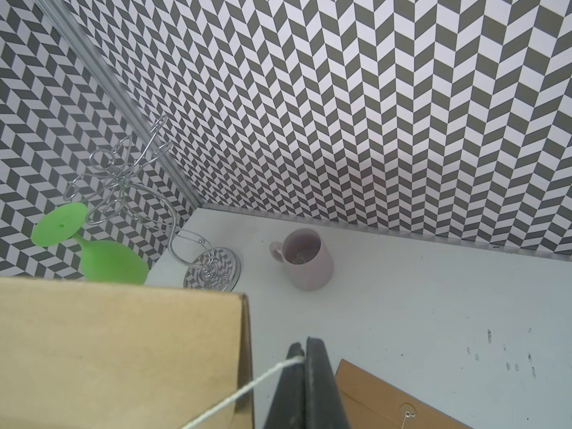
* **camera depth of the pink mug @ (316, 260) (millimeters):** 531
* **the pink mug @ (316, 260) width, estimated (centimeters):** 9
